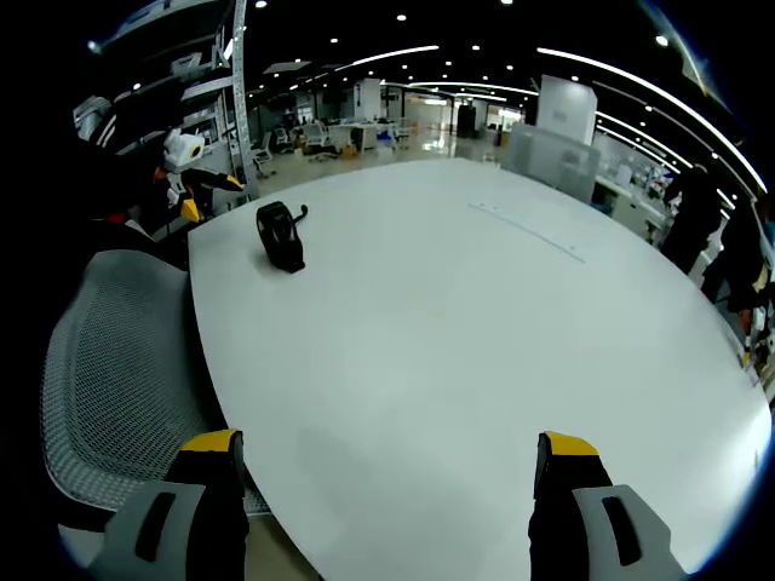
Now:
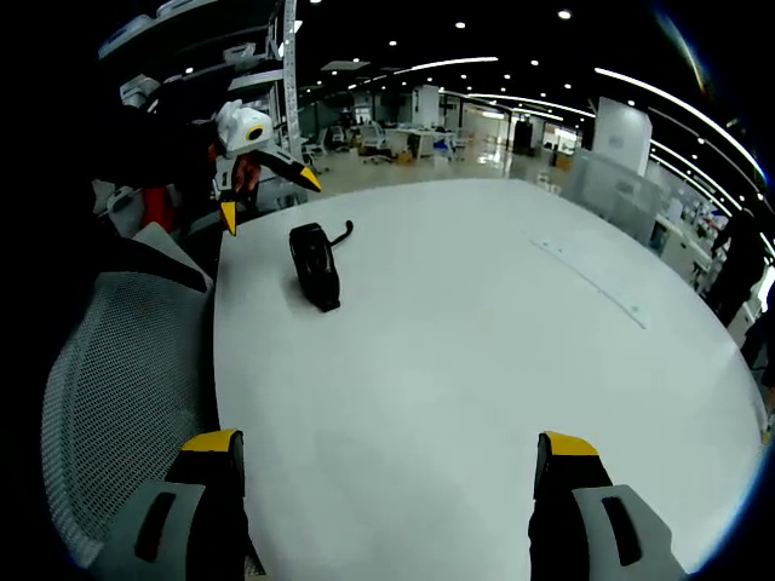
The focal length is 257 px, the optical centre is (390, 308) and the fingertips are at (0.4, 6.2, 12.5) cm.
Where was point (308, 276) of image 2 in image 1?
[275, 244]
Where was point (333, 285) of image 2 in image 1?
[298, 249]
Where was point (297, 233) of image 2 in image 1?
[263, 210]
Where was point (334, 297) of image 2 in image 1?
[299, 258]
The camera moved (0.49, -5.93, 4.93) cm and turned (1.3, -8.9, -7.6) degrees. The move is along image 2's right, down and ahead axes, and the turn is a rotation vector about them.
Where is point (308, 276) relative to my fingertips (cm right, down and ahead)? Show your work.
In image 1: (275, 244)
Lens distortion: too large to triangulate
Depth by eye: about 29.6 cm
Right of the camera: about -9.8 cm
Down from the camera: about -3.8 cm
From the fingertips = (right, down, depth) - fingertips = (-9.8, -3.8, 29.6) - (0.4, 6.2, 12.5) = (-10.2, -10.0, 17.1) cm
If I closed now, would that point be between the fingertips? no
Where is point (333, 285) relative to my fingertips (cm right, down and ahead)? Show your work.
In image 1: (298, 249)
Lens distortion: too large to triangulate
Depth by eye: about 30.4 cm
Right of the camera = (x - centre x) * depth / focal length = (333 - 390) * 30.4 / 257 = -6.7 cm
Down from the camera = (y - centre y) * depth / focal length = (285 - 308) * 30.4 / 257 = -2.7 cm
From the fingertips = (right, down, depth) - fingertips = (-6.7, -2.7, 30.4) - (0.4, 6.2, 12.5) = (-7.1, -8.9, 17.9) cm
If I closed now, would that point be between the fingertips? no
